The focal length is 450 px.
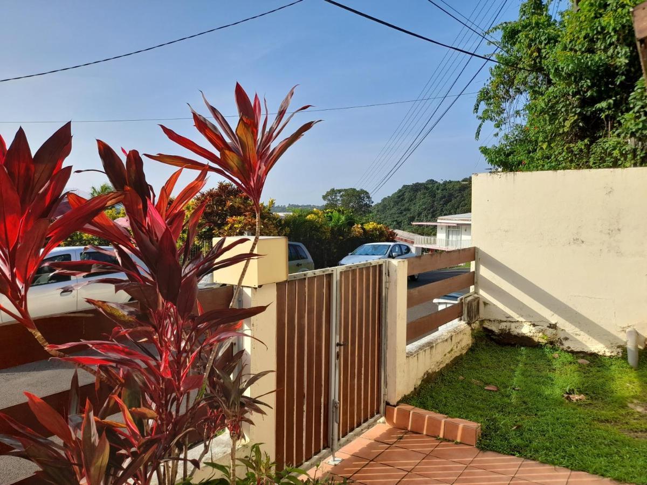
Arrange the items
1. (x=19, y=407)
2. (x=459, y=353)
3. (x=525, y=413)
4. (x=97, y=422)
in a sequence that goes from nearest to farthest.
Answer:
(x=97, y=422)
(x=19, y=407)
(x=525, y=413)
(x=459, y=353)

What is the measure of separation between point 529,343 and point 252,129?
5.39 metres

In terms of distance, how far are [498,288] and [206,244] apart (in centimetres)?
1169

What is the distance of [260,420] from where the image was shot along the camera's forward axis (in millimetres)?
2611

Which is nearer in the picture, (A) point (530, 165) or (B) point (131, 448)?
(B) point (131, 448)

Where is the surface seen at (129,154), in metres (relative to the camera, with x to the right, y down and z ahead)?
(-0.65, -0.30, 1.53)

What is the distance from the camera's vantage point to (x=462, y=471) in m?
3.19

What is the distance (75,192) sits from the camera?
1.46 metres

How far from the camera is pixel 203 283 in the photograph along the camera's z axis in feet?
30.3

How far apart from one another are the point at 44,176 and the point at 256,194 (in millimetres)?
791

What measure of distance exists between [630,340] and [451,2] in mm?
9950

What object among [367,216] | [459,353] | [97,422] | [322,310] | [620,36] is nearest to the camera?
[97,422]

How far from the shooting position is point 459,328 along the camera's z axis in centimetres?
552

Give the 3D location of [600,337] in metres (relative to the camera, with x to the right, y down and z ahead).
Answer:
(3.35, 1.15, 5.48)

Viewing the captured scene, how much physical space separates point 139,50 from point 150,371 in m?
10.5

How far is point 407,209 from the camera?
61.3 metres

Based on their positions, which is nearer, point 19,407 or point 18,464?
point 19,407

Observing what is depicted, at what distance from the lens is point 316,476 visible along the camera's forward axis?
3115mm

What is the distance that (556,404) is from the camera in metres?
4.20

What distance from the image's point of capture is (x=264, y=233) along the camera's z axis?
14.8 metres

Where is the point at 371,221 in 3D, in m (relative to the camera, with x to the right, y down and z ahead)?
(2.35, -1.04, 22.06)

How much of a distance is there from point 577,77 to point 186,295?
10.5 m

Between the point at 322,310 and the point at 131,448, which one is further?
the point at 322,310
